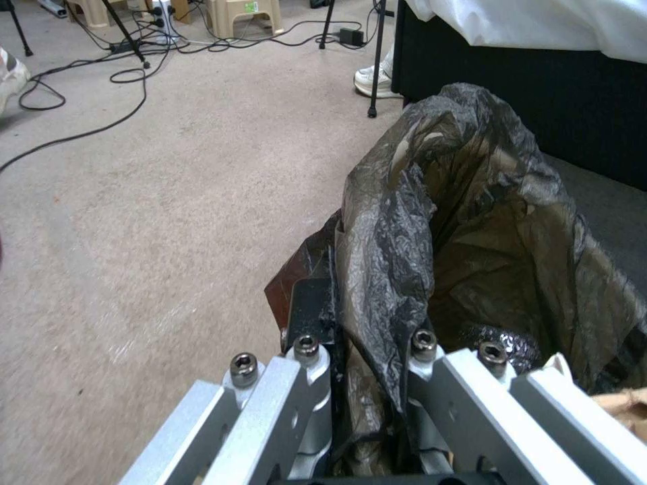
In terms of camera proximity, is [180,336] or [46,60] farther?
[46,60]

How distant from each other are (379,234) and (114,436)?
0.532 metres

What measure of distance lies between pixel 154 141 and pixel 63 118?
38.6cm

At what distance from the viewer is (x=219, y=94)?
4.089 feet

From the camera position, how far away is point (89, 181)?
0.885 m

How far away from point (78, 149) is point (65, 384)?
68.5 centimetres

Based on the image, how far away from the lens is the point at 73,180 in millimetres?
884

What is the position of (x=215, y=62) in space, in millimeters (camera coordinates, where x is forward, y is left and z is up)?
(1467, 483, 618)

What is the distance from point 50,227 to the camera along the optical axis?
2.516ft

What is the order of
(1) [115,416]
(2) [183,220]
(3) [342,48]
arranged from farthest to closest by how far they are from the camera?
1. (3) [342,48]
2. (2) [183,220]
3. (1) [115,416]

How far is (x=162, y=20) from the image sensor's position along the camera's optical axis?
1.645 meters

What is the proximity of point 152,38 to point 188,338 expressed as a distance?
1.492 m

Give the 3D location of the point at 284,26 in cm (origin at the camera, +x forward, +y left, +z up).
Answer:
(184.4, 21.6, 93.0)

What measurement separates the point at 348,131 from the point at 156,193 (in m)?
0.590

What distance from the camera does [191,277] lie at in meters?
0.670

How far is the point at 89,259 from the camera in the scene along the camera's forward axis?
2.307 ft

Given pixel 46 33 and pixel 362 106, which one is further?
pixel 46 33

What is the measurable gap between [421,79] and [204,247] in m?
0.541

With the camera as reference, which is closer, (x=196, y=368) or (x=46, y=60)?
(x=196, y=368)

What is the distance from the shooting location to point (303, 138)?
1044mm

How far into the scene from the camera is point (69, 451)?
0.467 metres

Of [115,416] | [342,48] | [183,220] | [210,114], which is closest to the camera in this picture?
[115,416]

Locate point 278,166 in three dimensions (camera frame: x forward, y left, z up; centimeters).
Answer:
(93.3, 12.8, 16.9)
